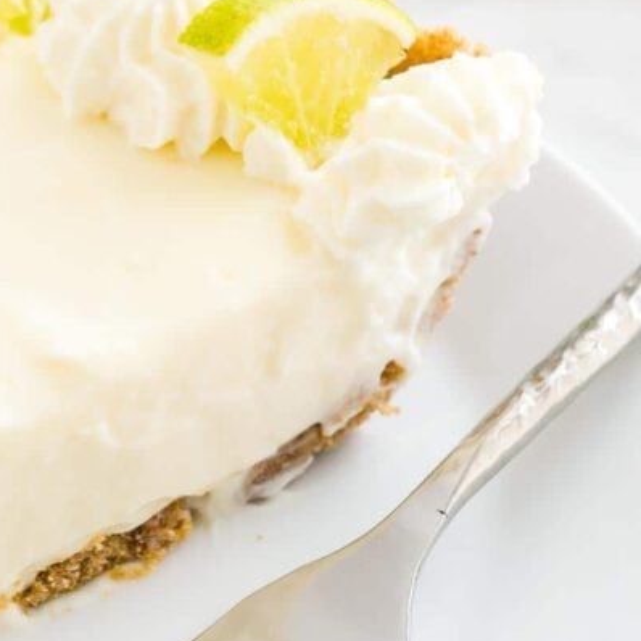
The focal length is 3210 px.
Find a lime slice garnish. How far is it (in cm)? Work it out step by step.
Position in the image: (300, 52)
Edge pixels: (182, 44), (403, 52)
Apparent span = √((403 - 182)² + (52 - 44)²) = 221 px
Real span ≈ 3.0 cm
Depth = focal length · real span / apparent span = 3210 · 3.0 / 221 = 43.6 cm
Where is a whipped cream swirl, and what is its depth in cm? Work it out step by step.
Position in the image: (414, 155)
Edge pixels: (297, 211), (540, 95)
Apparent span = √((540 - 297)² + (211 - 95)²) = 269 px
Real span ≈ 3.6 cm
Depth = focal length · real span / apparent span = 3210 · 3.6 / 269 = 43.0 cm
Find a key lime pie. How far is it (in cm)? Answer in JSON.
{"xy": [108, 261], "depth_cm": 42.6}
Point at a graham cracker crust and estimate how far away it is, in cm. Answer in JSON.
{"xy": [110, 550], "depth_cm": 43.3}
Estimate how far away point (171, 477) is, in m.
0.430
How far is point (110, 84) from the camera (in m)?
0.444
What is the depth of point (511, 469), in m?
0.434
